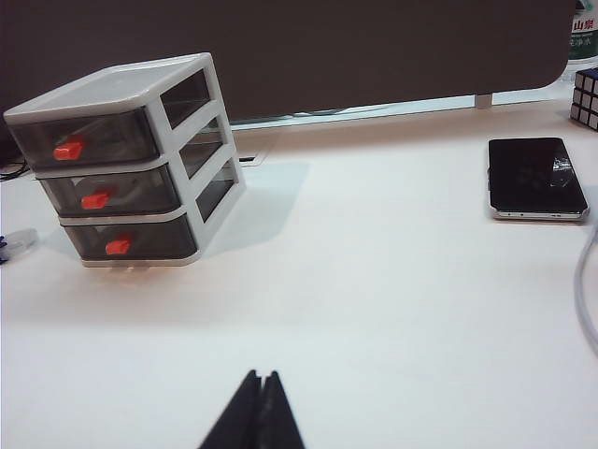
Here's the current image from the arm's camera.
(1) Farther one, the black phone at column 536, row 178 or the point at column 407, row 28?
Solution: The point at column 407, row 28
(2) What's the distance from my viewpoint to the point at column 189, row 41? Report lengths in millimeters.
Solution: 639 millimeters
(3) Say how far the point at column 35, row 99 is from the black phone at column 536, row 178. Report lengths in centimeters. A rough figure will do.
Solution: 47 centimeters
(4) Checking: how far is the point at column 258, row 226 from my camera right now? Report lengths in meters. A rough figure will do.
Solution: 0.44 meters
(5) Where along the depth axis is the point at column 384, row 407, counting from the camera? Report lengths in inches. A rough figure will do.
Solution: 10 inches
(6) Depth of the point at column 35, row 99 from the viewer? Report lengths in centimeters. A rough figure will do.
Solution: 38 centimeters
